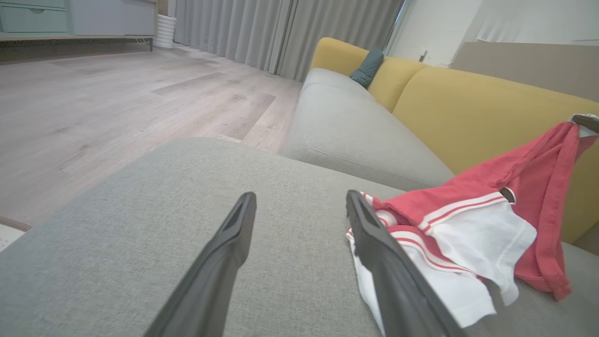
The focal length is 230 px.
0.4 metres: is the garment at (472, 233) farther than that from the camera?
no
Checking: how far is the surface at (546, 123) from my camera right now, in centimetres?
56.3 centimetres
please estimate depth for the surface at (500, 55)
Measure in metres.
1.168 metres
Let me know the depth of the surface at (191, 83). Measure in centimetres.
190.2 centimetres
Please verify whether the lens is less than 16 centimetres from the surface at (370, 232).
yes
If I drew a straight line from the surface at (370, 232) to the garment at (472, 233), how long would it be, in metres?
0.265 metres
